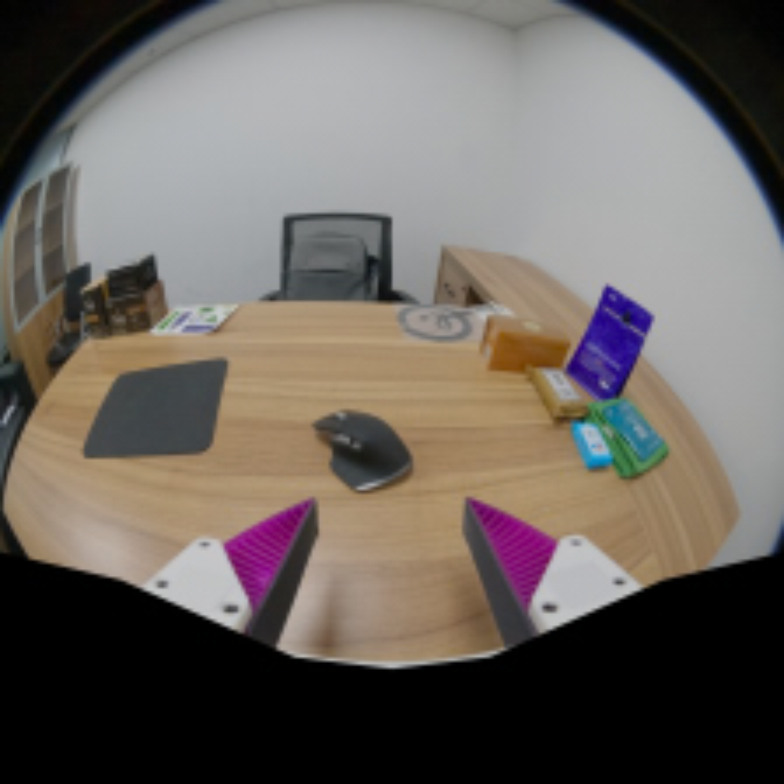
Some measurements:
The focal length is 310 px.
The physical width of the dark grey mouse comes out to 78 mm.
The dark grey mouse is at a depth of 314 mm.
